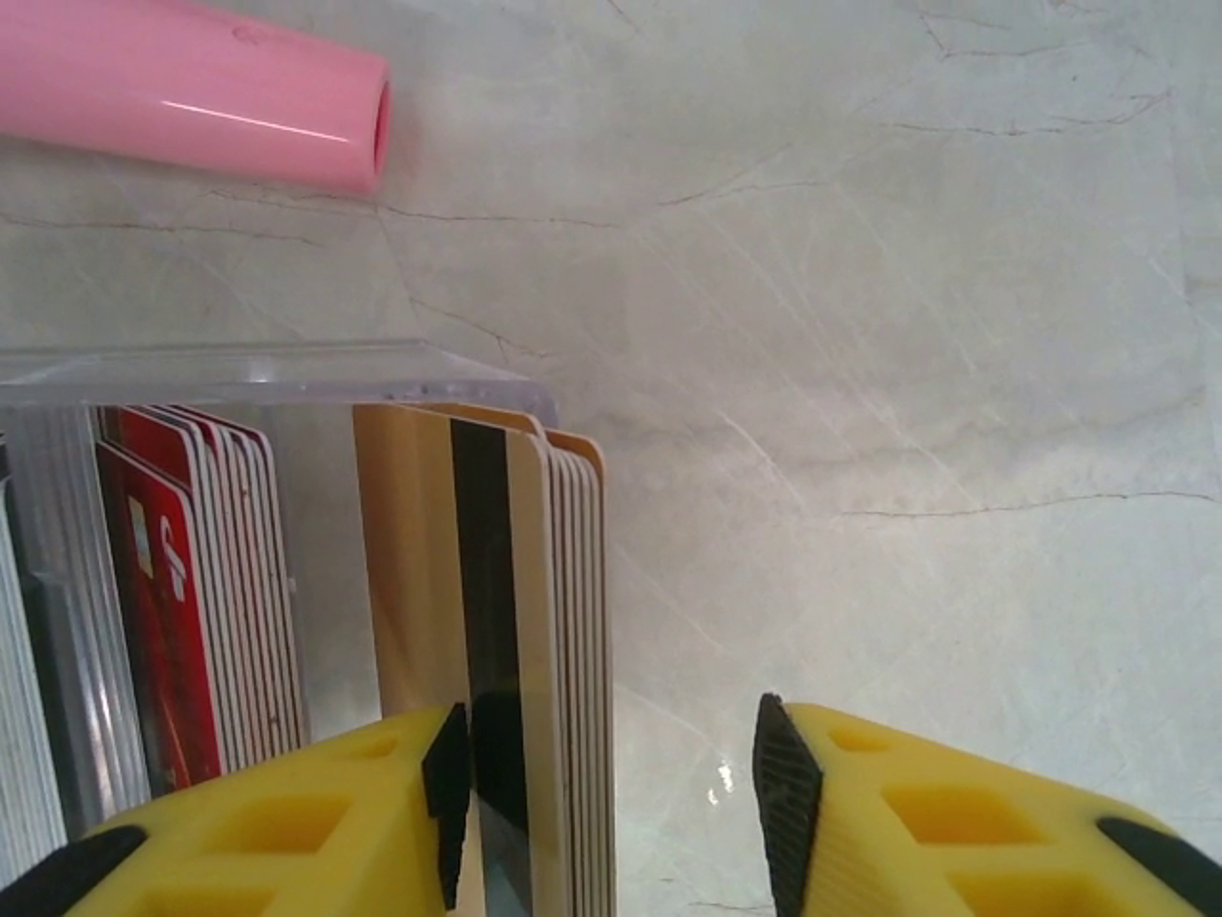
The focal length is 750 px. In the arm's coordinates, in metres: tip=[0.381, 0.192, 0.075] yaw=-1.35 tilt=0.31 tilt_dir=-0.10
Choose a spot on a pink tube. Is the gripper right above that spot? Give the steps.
Pink tube: at (191, 86)
Going straight down, the gripper lands at: (614, 744)
Error right in the picture ≈ -0.058 m
Error up in the picture ≈ 0.088 m
Picture right, in the arm's axes = (cos(yaw), sin(yaw)) = (cos(-1.35), sin(-1.35)) = (0.219, -0.976)
Picture up, in the arm's axes = (-sin(yaw), cos(yaw)) = (0.976, 0.219)
Move = error right × picture right + error up × picture up = -0.058 × (0.219, -0.976) + 0.088 × (0.976, 0.219) = (0.073, 0.076) m
Target = tip + move = (0.381, 0.192) + (0.073, 0.076) = (0.454, 0.268) m
Length of the move = √(0.073² + 0.076²) = 0.105 m
Lined up (within 0.02 m)? 0.105 ≥ 0.02, so no
